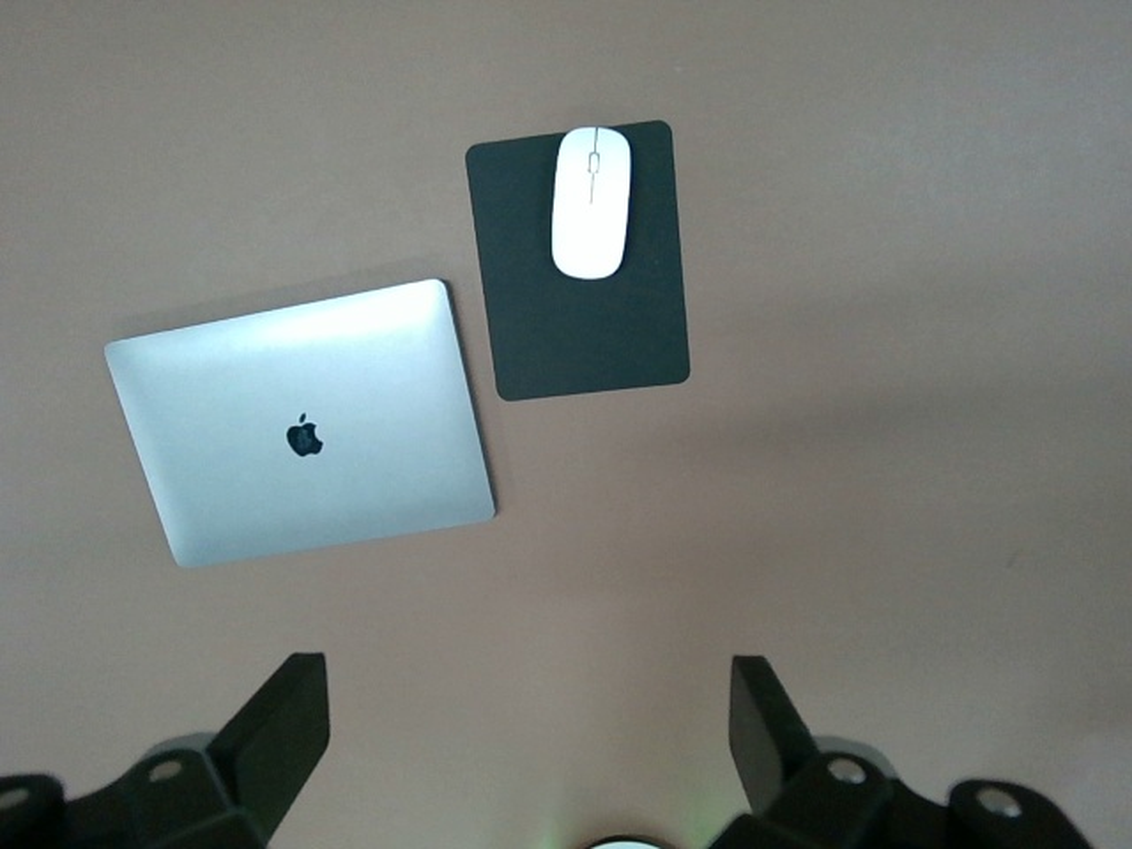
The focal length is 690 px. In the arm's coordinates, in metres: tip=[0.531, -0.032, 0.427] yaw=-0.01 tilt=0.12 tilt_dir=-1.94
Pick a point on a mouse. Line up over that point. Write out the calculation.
Mouse: at (595, 160)
Going straight down, the gripper lands at: (580, 405)
Gap right in the picture ≈ 0.015 m
Gap up in the picture ≈ 0.194 m
Picture right, in the arm's axes = (cos(yaw), sin(yaw)) = (cos(-0.01), sin(-0.01)) = (1.000, -0.010)
Picture up, in the arm's axes = (-sin(yaw), cos(yaw)) = (0.010, 1.000)
Move = gap right × picture right + gap up × picture up = 0.015 × (1.000, -0.010) + 0.194 × (0.010, 1.000) = (0.017, 0.194) m
Target = tip + move = (0.531, -0.032) + (0.017, 0.194) = (0.548, 0.162) m
Distance to move = √(0.017² + 0.194²) = 0.195 m
Lined up before the move (within 0.02 m)? 0.195 ≥ 0.02, so no
